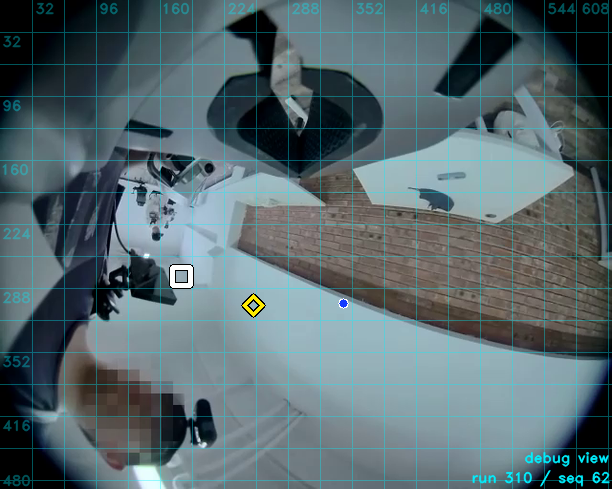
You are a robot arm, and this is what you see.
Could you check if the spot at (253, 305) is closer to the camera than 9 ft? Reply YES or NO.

YES

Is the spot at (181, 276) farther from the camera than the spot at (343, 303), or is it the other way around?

That would be the spot at (181, 276).

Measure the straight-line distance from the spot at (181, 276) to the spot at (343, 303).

Straight line: 15.6 ft.

